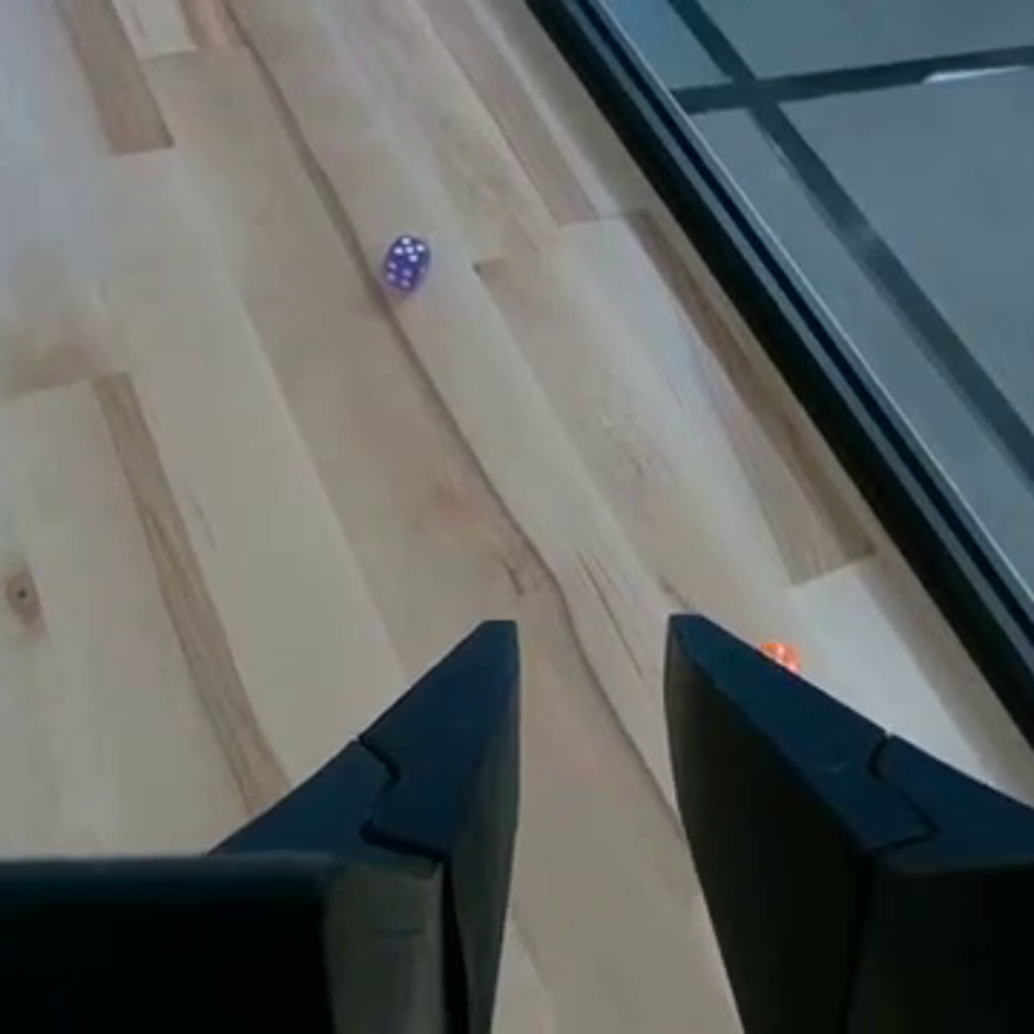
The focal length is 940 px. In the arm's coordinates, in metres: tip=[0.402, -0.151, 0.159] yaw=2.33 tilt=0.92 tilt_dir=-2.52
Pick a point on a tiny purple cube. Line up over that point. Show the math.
Tiny purple cube: pixel (406, 257)
Spot straight below the gripper: (450, 903)
Error right in the image ≈ -0.028 m
Error up in the image ≈ 0.214 m
Image right, in the arm's axes = (cos(yaw), sin(yaw)) = (cos(2.33), sin(2.33)) = (-0.688, 0.725)
Image up, in the arm's axes = (-sin(yaw), cos(yaw)) = (-0.725, -0.688)
Move = error right × image right + error up × image up = -0.028 × (-0.688, 0.725) + 0.214 × (-0.725, -0.688) = (-0.136, -0.168) m
Goal = tip + move = (0.402, -0.151) + (-0.136, -0.168) = (0.266, -0.319) m
Distance to move = √((-0.136)² + (-0.168)²) = 0.216 m
Lined up to begin with (within 0.02 m)? 0.216 ≥ 0.02, so no
